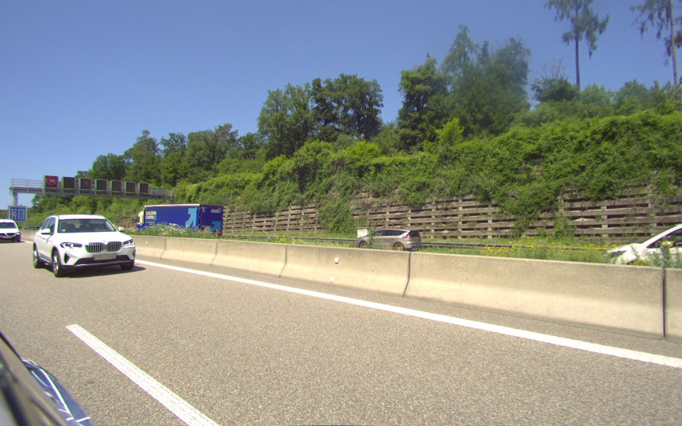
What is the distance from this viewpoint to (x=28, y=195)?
4534 cm

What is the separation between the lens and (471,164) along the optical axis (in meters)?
29.8

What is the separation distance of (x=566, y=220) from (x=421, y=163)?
500 inches

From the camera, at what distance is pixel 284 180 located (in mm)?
45917

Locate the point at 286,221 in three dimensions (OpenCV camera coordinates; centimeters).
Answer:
(-620, 120, 4416)

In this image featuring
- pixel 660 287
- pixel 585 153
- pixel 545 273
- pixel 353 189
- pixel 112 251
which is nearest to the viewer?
pixel 660 287

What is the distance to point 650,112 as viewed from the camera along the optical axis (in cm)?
2261

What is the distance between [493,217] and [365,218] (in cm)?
1235

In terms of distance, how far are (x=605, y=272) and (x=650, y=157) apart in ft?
79.6

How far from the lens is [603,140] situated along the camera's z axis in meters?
24.0

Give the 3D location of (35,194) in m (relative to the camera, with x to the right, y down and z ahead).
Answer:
(-38.93, -2.19, 45.99)

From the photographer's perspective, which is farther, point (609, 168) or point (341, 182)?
point (341, 182)

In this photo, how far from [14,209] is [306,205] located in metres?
36.5

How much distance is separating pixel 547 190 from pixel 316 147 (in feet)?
82.5

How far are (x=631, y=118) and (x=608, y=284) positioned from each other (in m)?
25.2

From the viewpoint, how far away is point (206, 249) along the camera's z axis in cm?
1163

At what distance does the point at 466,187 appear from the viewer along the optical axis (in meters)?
29.5

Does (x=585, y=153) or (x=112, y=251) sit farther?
(x=585, y=153)

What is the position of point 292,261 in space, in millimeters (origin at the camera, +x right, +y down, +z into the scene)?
(-1055, 1181, 8626)

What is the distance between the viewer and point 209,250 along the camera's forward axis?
11.4 metres

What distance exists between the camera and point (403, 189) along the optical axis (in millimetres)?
33513

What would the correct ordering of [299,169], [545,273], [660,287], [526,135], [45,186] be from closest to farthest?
[660,287], [545,273], [526,135], [299,169], [45,186]

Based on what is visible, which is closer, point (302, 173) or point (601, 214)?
point (601, 214)
